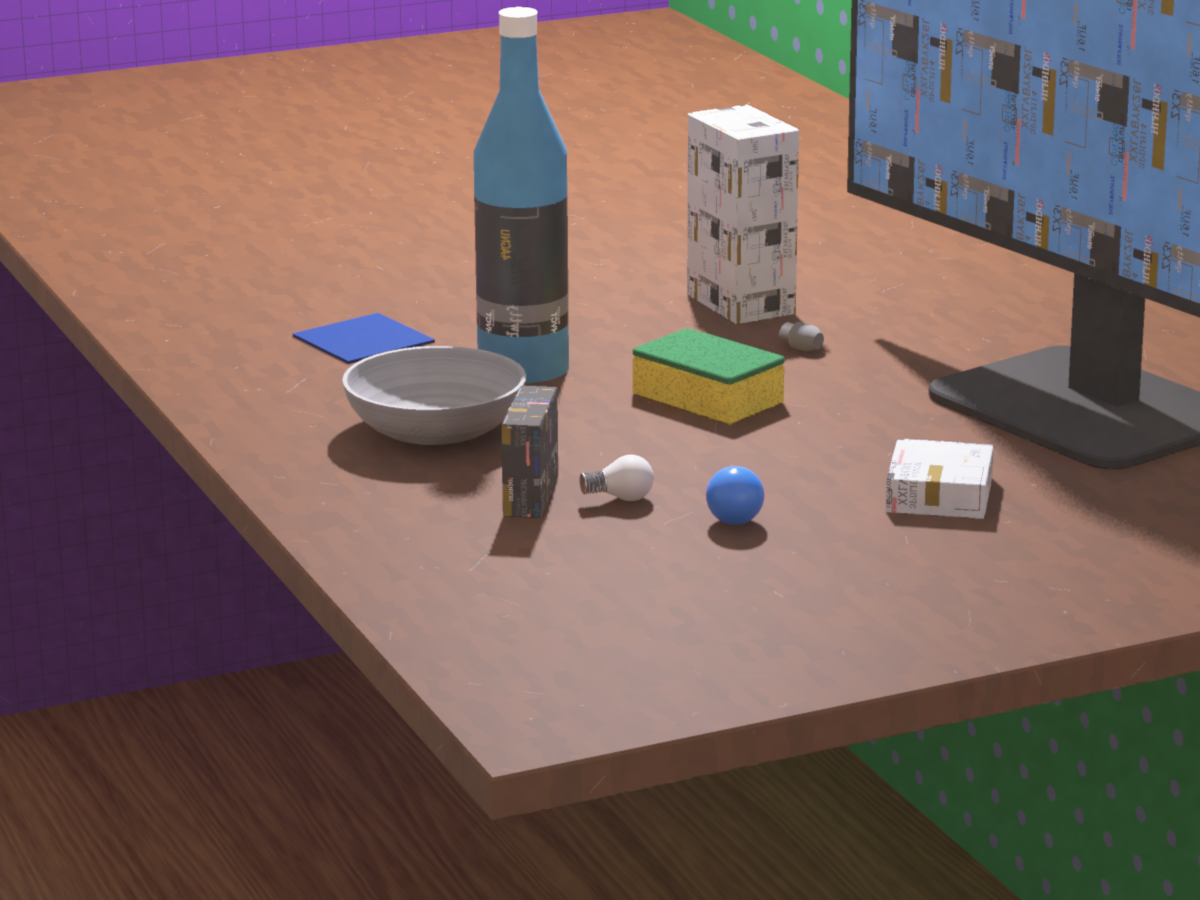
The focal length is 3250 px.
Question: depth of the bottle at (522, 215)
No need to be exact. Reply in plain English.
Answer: Its depth is about 2.6 meters.

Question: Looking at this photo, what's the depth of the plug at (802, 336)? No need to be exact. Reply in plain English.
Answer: 2.7 meters, roughly.

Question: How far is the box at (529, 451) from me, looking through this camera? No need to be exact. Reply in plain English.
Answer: 2.4 meters, roughly.

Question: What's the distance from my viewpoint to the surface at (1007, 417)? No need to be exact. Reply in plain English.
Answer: I'd estimate 2.6 meters.

